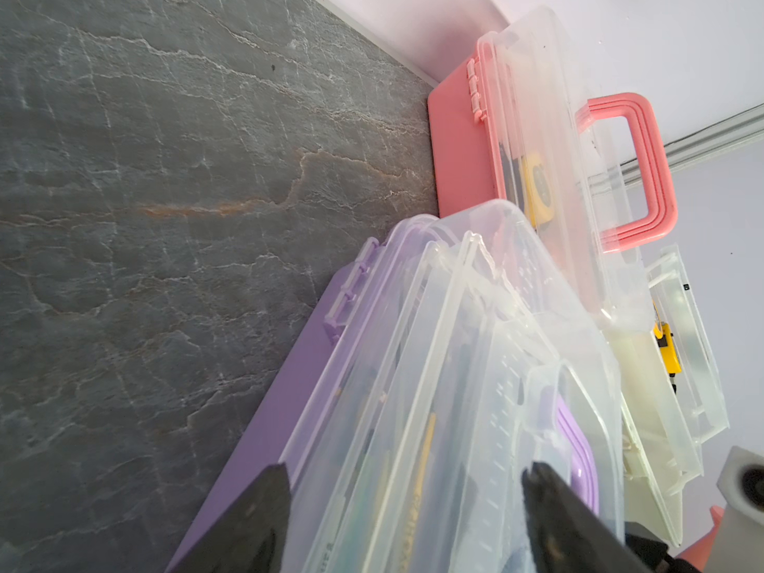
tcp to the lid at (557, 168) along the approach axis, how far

Around 8.5in forward.

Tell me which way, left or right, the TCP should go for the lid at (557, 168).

The lid at (557, 168)? right.

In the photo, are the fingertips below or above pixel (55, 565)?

The fingertips appear above pixel (55, 565) in the photo.

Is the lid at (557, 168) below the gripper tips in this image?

No.

